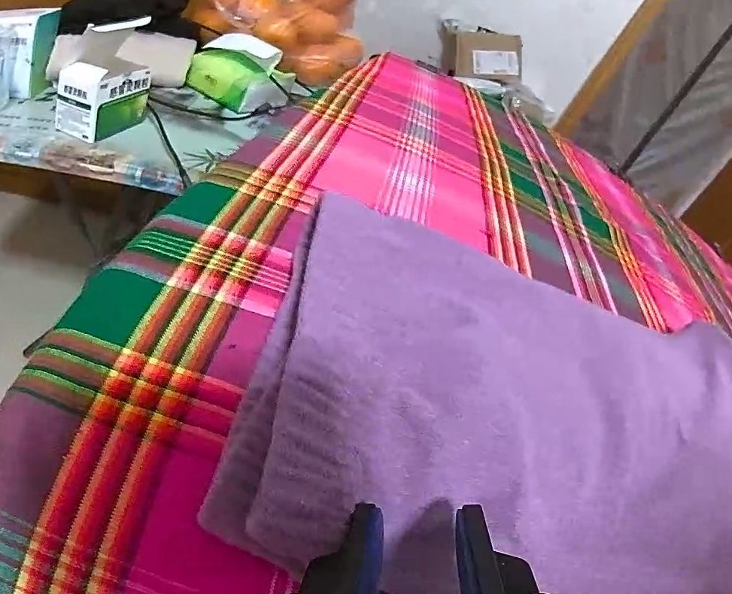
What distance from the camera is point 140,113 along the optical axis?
47.8 centimetres

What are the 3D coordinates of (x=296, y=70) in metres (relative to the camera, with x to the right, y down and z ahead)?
(-0.123, -0.385, 0.711)

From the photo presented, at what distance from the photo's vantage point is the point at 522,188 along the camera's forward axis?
378mm

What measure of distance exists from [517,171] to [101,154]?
0.414 metres

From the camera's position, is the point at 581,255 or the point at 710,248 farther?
the point at 710,248

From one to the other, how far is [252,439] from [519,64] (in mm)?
1346

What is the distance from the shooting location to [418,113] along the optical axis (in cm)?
41.8

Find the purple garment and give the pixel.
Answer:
(502, 407)

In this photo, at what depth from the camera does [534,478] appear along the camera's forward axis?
13.7 centimetres

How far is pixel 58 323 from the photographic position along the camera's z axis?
5.70 inches

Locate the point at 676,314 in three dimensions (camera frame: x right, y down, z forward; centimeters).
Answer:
(26.9, 0.3, 34.3)

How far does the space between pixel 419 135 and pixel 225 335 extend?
273 mm

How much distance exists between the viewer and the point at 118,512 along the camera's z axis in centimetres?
10.6

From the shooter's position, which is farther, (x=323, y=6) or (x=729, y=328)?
(x=323, y=6)

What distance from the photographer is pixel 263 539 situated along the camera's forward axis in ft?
0.361

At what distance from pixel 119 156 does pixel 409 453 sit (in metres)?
0.452

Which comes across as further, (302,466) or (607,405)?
(607,405)

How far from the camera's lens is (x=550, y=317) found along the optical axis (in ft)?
0.701
